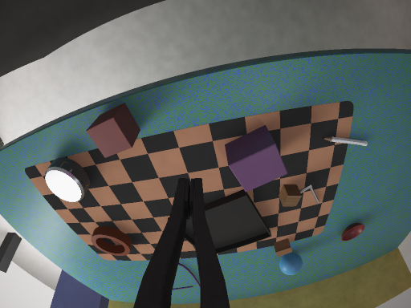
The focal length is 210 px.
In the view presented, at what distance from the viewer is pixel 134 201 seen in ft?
1.25

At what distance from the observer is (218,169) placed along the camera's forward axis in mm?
337

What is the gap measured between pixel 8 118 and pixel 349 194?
1.72m

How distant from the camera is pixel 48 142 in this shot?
0.30 meters

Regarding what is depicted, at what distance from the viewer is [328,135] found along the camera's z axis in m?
0.30

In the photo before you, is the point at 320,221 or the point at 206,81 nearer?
the point at 206,81

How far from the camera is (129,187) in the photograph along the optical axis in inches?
14.08

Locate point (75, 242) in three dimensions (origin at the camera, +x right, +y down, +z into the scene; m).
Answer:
(-0.375, 0.257, 0.493)

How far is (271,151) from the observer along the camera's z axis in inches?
10.05

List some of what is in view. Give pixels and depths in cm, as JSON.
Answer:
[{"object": "can", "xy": [67, 179], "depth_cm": 30.1}, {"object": "tray", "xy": [232, 222], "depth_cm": 41.6}, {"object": "hex key", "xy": [312, 191], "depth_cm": 36.8}, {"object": "block", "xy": [254, 158], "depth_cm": 26.1}, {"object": "pencil", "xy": [346, 140], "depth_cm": 29.8}]

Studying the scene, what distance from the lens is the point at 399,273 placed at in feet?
1.92

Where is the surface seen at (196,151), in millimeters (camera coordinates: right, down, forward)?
(-14, -4, 315)

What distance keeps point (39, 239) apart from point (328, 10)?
1.45m

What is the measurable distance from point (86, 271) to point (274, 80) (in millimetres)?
855

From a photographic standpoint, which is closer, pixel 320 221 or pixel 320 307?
pixel 320 221

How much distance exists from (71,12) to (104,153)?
1.248 ft

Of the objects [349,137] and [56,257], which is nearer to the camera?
[349,137]

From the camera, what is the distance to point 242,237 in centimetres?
45.4
